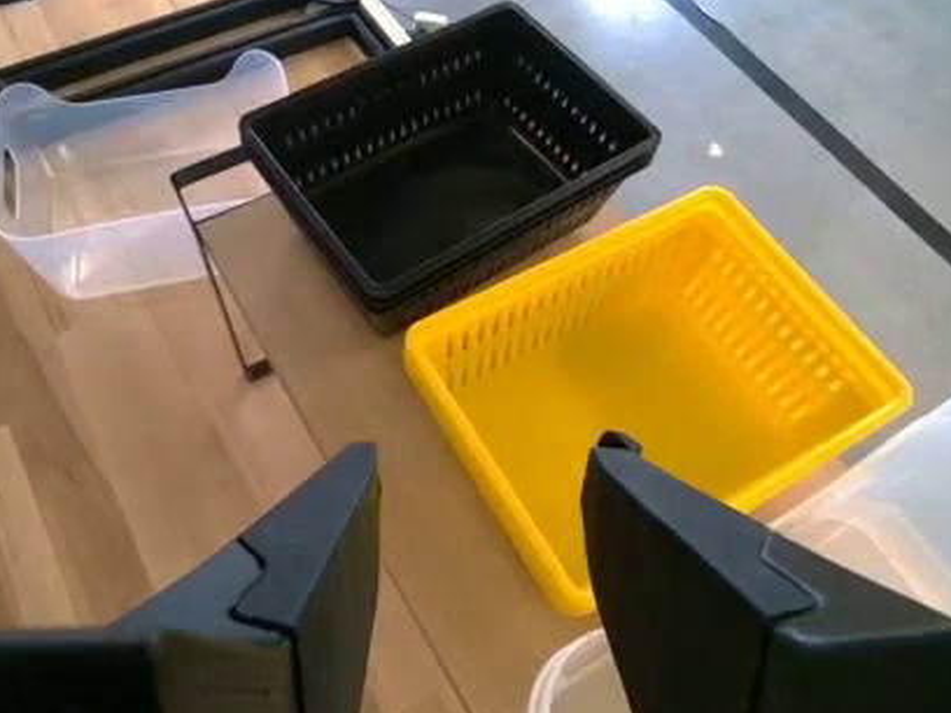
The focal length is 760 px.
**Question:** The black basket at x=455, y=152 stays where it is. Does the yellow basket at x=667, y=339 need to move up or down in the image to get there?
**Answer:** Up

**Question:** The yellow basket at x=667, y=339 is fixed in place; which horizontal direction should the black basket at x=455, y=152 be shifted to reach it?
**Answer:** Right

